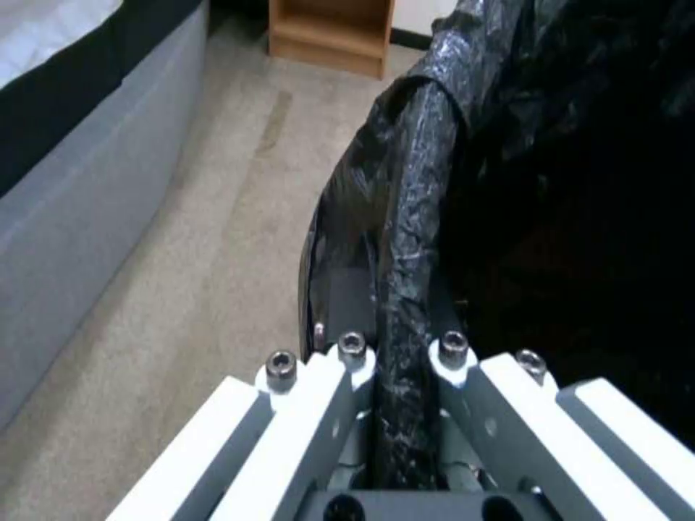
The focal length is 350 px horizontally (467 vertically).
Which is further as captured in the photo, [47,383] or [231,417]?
[47,383]

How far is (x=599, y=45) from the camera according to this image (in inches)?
6.16

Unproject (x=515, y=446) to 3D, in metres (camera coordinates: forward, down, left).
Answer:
(0.066, 0.027, -0.032)

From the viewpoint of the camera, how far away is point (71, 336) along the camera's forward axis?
49.7 centimetres

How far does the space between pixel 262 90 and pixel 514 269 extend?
3.192ft

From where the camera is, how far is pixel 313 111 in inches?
39.68

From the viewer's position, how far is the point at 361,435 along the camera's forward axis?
88 mm

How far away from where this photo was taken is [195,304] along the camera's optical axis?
572mm

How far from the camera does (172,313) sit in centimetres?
55.5

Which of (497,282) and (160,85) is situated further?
(160,85)

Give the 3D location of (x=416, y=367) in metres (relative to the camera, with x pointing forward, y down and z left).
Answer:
(0.087, 0.020, -0.017)

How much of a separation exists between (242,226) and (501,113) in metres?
0.60

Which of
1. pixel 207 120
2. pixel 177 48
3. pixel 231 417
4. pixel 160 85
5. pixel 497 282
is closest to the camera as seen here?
pixel 231 417

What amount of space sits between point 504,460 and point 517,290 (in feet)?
0.55

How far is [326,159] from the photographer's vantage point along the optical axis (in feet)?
2.87

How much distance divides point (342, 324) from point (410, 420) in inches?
1.01

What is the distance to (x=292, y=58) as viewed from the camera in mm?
1204

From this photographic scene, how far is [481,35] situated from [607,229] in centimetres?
13.1

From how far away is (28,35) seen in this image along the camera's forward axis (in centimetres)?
33.2

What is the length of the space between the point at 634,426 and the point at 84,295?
618 mm

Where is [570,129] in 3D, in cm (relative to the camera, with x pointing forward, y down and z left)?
(17.4, -4.8, -11.0)

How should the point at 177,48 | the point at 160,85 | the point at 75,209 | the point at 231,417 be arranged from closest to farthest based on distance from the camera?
the point at 231,417 < the point at 75,209 < the point at 160,85 < the point at 177,48

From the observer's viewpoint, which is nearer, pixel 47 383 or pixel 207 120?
pixel 47 383
